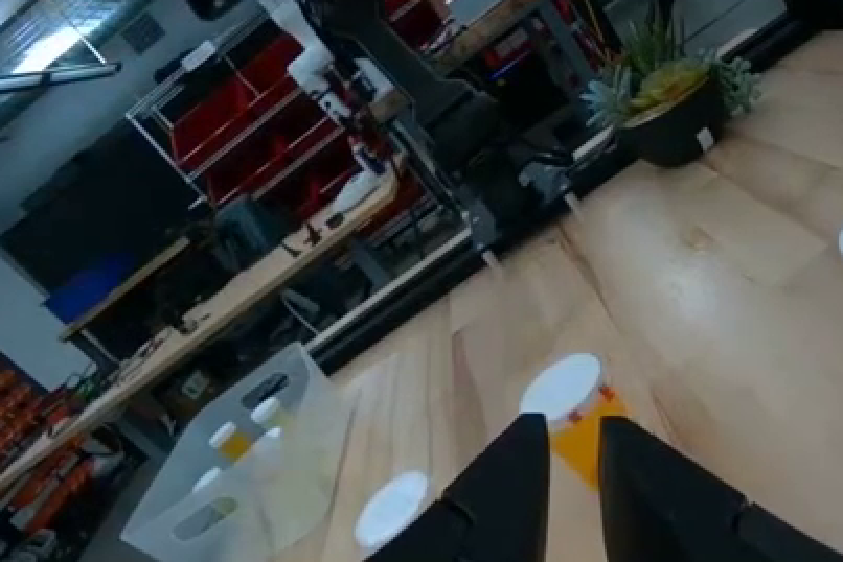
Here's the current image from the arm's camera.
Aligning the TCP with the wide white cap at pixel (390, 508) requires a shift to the left.
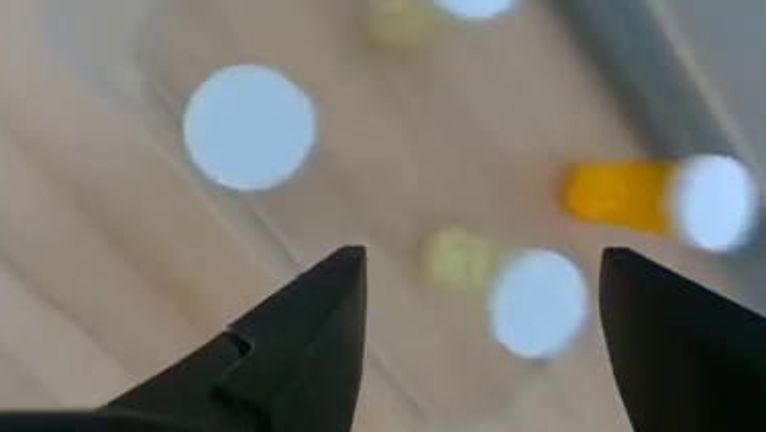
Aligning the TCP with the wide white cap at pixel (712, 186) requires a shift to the right.
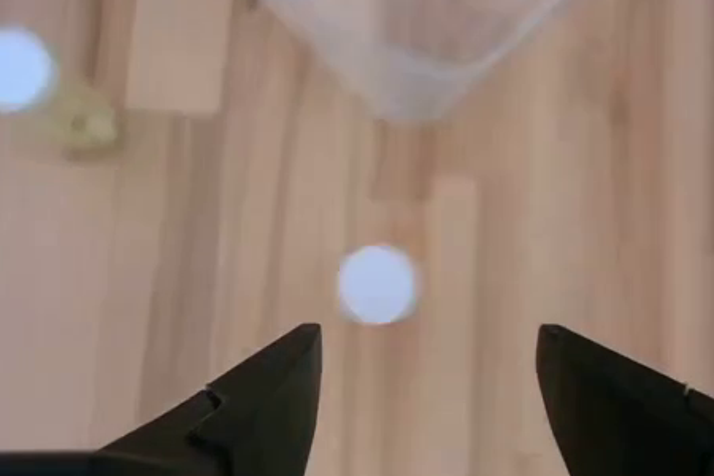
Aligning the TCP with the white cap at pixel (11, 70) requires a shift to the left.
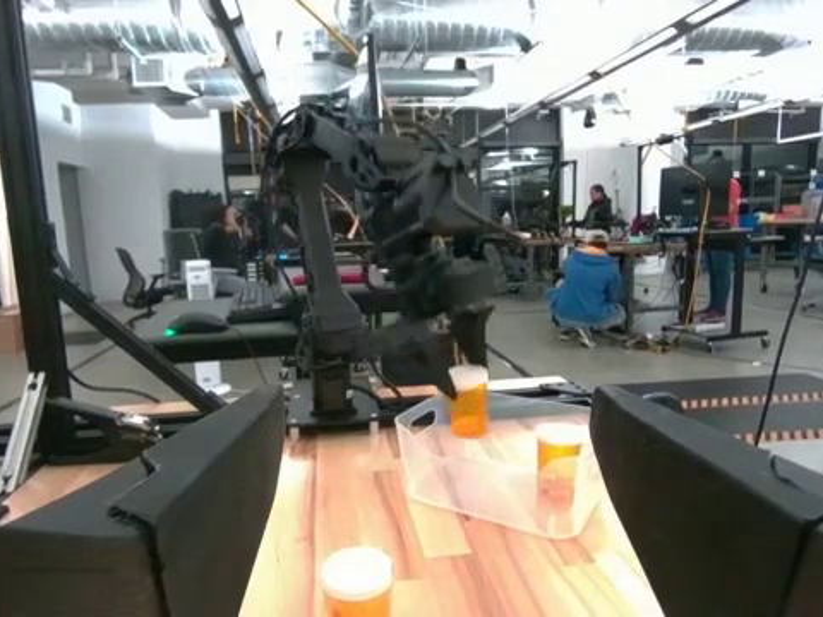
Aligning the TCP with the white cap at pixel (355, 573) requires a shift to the left.
